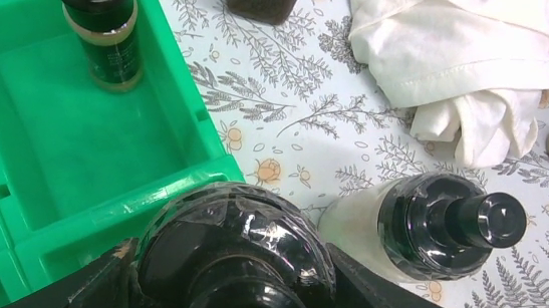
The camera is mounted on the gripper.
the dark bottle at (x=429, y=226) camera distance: 19.5 cm.
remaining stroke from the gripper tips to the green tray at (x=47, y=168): 11.4 cm.
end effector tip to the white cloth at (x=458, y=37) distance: 25.9 cm.
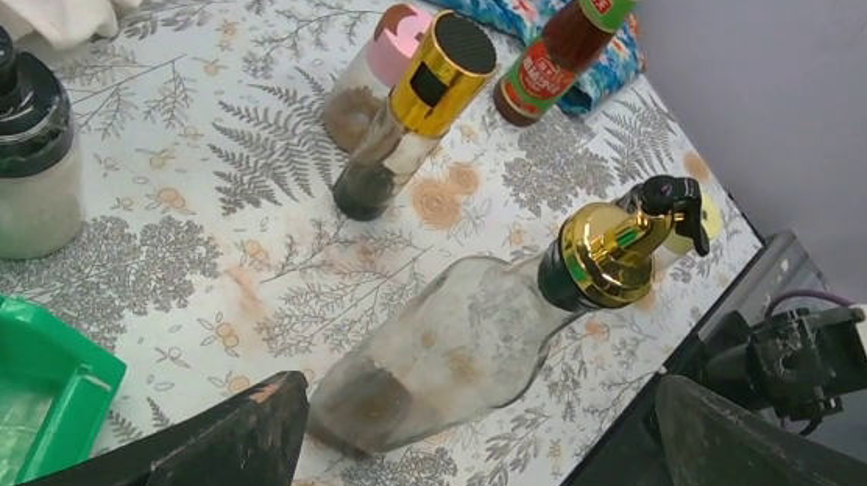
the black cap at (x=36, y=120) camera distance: 25.9 cm.
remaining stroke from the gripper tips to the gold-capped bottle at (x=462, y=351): 6.4 cm.
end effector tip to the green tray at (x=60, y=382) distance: 27.0 cm.
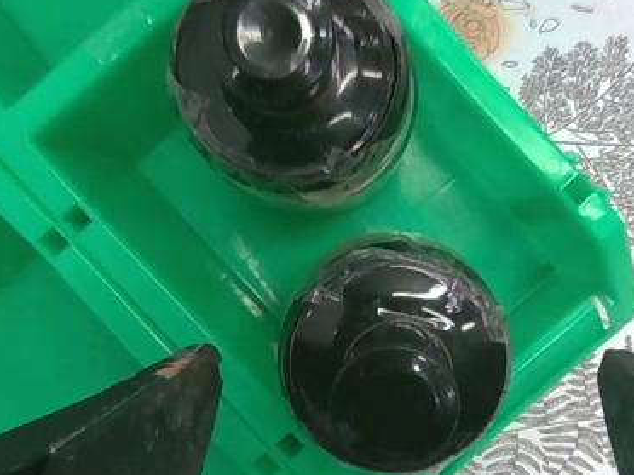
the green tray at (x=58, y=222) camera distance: 18.7 cm.
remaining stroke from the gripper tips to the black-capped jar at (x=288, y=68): 3.8 cm.
